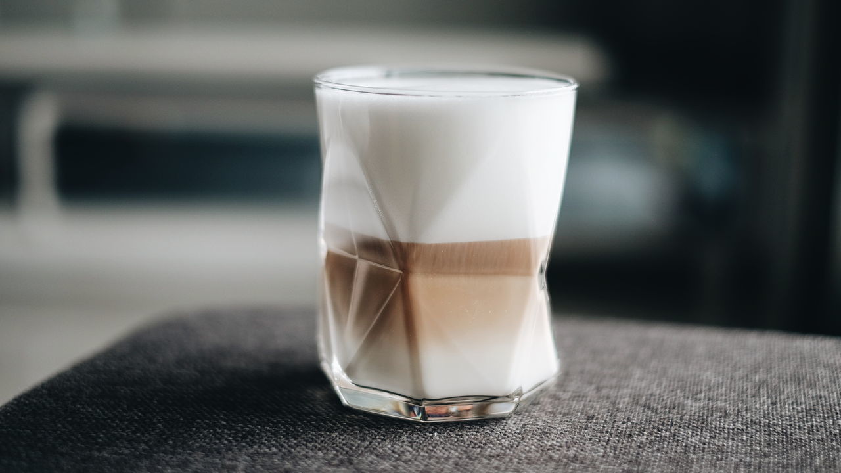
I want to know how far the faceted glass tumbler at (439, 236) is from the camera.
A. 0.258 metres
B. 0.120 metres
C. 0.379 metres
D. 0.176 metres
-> C
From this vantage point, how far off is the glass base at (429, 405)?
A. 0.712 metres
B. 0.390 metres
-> B
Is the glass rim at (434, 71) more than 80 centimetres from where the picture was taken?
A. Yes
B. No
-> B
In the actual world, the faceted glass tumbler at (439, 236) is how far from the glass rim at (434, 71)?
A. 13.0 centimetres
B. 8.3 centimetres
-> B
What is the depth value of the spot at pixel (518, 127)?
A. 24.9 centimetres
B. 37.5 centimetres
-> B
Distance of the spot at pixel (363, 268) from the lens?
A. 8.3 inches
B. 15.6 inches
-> B
